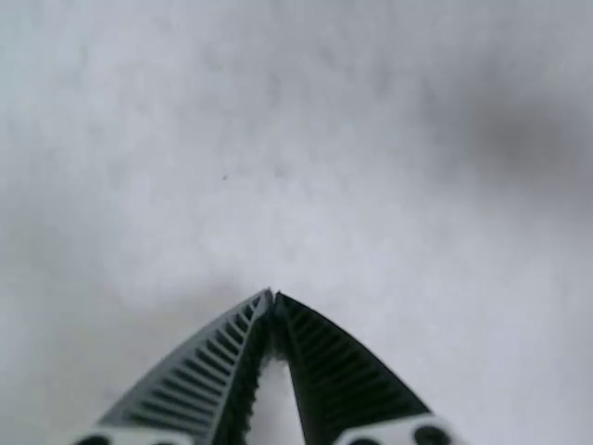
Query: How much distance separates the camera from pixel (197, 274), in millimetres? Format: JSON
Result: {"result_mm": 158}
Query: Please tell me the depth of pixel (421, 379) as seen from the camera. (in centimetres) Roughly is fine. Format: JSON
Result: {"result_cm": 14}
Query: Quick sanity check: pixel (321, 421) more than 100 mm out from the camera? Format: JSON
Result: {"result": false}
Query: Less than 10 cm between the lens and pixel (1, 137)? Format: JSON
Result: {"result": false}
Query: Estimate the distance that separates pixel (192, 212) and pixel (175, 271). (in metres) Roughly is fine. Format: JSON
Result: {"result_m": 0.02}
